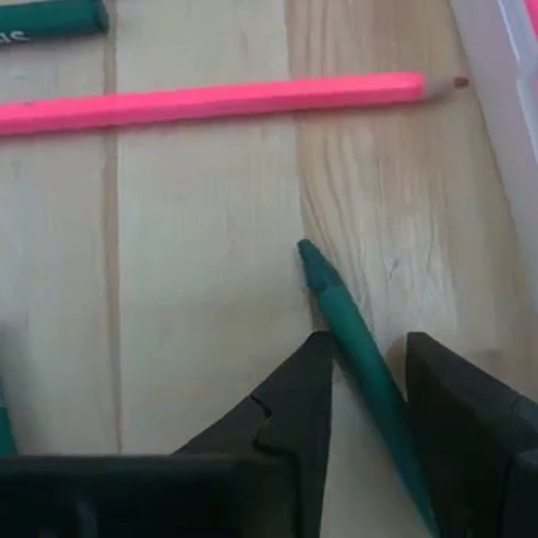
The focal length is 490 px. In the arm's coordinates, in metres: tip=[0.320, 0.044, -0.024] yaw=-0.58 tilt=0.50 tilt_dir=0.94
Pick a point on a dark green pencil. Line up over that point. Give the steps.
Dark green pencil: at (342, 316)
Spot straight below the gripper: (367, 355)
Offset right in the image ≈ -0.007 m
Offset up in the image ≈ 0.009 m
Image right, in the arm's axes = (cos(yaw), sin(yaw)) = (cos(-0.58), sin(-0.58)) = (0.836, -0.548)
Image up, in the arm's axes = (-sin(yaw), cos(yaw)) = (0.548, 0.836)
Move = offset right × image right + offset up × image up = -0.007 × (0.836, -0.548) + 0.009 × (0.548, 0.836) = (-0.001, 0.011) m
New position = tip + move = (0.320, 0.044) + (-0.001, 0.011) = (0.319, 0.055) m
Length of the move = √((-0.001)² + 0.011²) = 0.011 m
Lined up already (within 0.02 m)? 0.011 < 0.02, so yes
